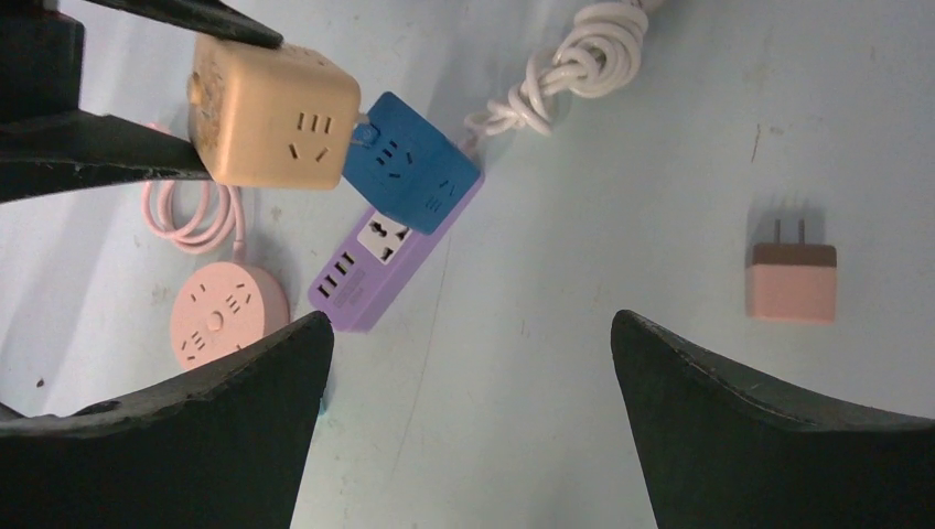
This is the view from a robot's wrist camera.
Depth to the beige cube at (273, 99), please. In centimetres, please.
19.2

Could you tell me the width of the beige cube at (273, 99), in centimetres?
7.3

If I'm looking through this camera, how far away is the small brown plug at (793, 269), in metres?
0.264

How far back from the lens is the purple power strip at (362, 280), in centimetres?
34.7

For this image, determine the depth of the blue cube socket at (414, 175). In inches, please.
10.9

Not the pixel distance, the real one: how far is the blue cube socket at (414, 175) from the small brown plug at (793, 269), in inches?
8.7

